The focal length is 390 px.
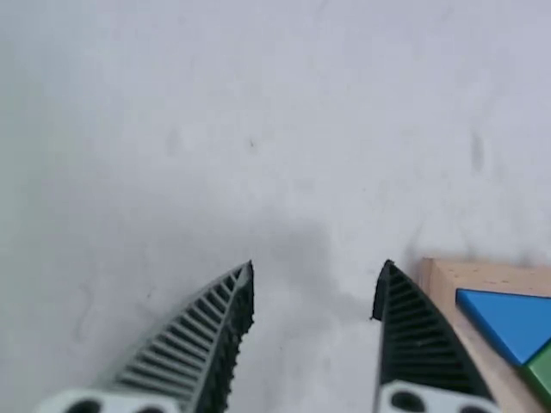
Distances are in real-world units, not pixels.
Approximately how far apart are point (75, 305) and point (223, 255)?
0.176 feet

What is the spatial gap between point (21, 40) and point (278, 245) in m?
0.122

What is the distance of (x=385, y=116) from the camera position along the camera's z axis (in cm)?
14.9

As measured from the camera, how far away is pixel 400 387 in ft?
0.247

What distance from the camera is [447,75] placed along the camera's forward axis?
0.152 meters

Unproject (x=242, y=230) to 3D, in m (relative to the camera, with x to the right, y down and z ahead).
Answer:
(-0.012, 0.008, 0.142)

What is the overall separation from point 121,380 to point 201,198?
7.3cm

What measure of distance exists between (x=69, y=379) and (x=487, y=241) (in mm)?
158

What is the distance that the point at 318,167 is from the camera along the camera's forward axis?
0.477ft

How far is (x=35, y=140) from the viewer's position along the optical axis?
0.141 meters

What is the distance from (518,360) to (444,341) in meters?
0.063

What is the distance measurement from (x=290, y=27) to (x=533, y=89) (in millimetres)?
99

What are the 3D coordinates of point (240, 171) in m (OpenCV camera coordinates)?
(-0.013, -0.013, 0.144)

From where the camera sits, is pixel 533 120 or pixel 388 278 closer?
pixel 388 278

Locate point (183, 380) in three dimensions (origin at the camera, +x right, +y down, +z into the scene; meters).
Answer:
(-0.019, 0.036, 0.082)

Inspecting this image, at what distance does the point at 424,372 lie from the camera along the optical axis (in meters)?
0.085

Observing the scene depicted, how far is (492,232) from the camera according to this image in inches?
5.79

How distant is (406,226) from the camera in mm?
145

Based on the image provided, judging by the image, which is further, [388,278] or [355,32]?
[355,32]

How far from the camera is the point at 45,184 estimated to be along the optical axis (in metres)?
0.139
